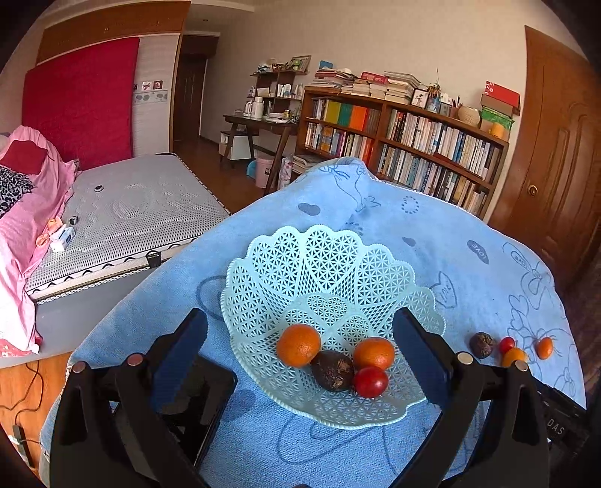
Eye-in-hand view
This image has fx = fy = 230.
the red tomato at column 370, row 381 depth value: 6.0 inches
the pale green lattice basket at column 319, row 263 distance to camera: 10.8 inches
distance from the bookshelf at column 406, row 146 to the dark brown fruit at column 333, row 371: 57.3 inches
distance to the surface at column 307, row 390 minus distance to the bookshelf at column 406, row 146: -42.7 inches
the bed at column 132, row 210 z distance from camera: 38.3 inches
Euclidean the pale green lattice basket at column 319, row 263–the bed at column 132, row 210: 45.4 inches
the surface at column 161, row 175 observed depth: 56.5 inches
